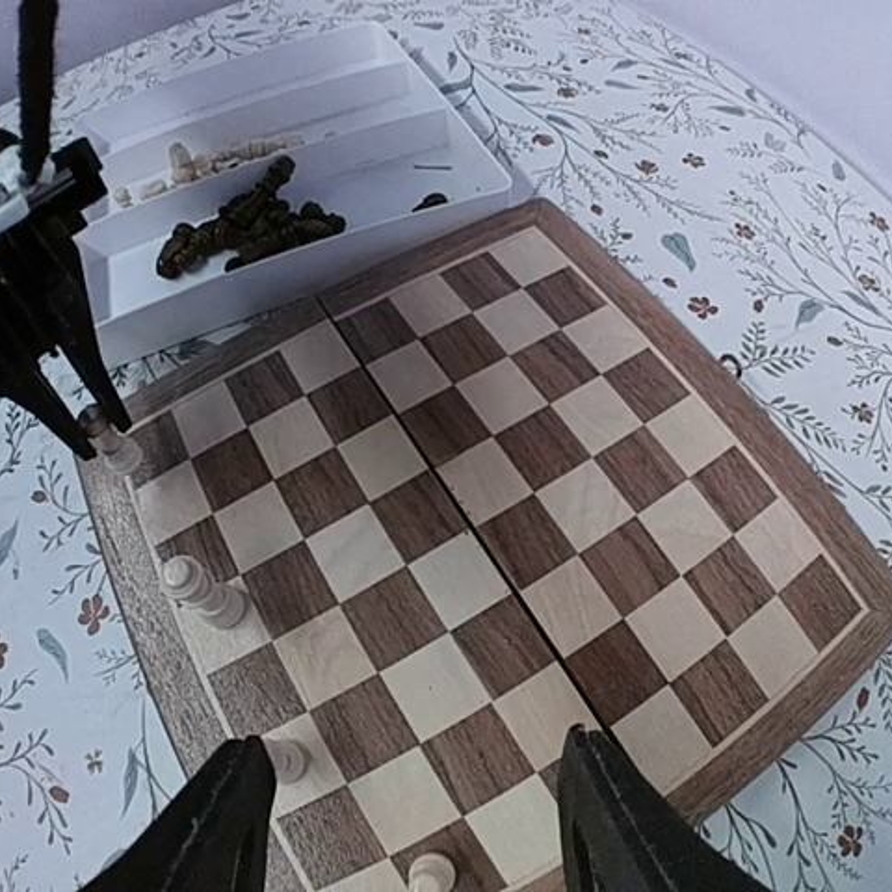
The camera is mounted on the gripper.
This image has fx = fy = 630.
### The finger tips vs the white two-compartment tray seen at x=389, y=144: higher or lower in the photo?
lower

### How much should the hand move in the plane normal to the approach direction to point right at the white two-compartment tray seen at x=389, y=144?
left 0.8 centimeters; up 10.0 centimeters

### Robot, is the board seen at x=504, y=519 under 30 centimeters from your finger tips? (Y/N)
Y

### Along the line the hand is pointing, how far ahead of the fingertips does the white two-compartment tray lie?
36.9 centimeters

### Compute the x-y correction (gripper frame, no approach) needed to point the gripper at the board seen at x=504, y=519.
right 3.9 centimeters; down 4.4 centimeters

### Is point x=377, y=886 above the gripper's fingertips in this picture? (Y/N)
N

